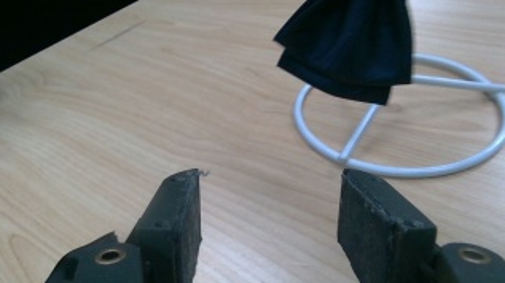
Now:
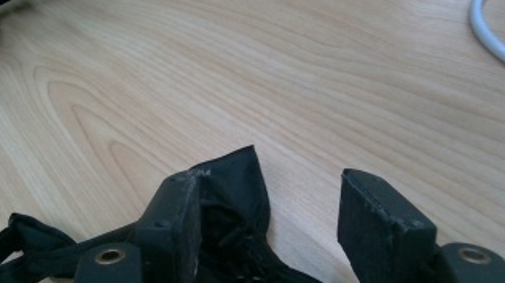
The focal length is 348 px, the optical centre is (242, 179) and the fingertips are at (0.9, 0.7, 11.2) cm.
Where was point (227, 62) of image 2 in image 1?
[114, 158]
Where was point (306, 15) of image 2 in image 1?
[180, 113]
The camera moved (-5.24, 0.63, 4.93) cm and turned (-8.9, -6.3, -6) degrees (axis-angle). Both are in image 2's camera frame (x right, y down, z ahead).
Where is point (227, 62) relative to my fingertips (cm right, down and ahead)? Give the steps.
Match in image 1: (114, 158)
Lens distortion: small
Without the rotation = (114, 158) rotated by (8.9, 6.3, 6) degrees = (159, 93)
Parallax in x = 159 - 227 = -68 px
Pixels from centre = 159 - 242 = -83 px
Depth = (focal length · move right - pixels from centre · move ahead) / parallax = (348 · (-5.24) - (-83) · 4.93) / (-68) = (-1823.52 - (-409.19)) / (-68) = -1414.33 / (-68) = 20.8 cm
Right of the camera = (x - centre x) · depth / focal length = (227 - 242) · 20.8 / 348 = -0.9 cm
Down from the camera = (y - centre y) · depth / focal length = (62 - 179) · 20.8 / 348 = -7.0 cm
From the fingertips = (right, down, depth) - fingertips = (-0.9, -7.0, 20.8) - (0.9, 0.7, 11.2) = (-1.8, -7.7, 9.6) cm
Would closing now pinch that exact spot? no
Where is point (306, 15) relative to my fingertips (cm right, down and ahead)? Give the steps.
Match in image 1: (180, 113)
Lens distortion: small
Without the rotation = (180, 113) rotated by (8.9, 6.3, 6) degrees = (227, 52)
Parallax in x = 227 - 306 = -79 px
Pixels from centre = 227 - 242 = -15 px
Depth = (focal length · move right - pixels from centre · move ahead) / parallax = (348 · (-5.24) - (-15) · 4.93) / (-79) = (-1823.52 - (-73.95)) / (-79) = -1749.57 / (-79) = 22.1 cm
Right of the camera = (x - centre x) · depth / focal length = (306 - 242) · 22.1 / 348 = 4.1 cm
Down from the camera = (y - centre y) · depth / focal length = (15 - 179) · 22.1 / 348 = -10.4 cm
From the fingertips = (right, down, depth) - fingertips = (4.1, -10.4, 22.1) - (0.9, 0.7, 11.2) = (3.2, -11.1, 10.9) cm
Would closing now pinch that exact spot? no
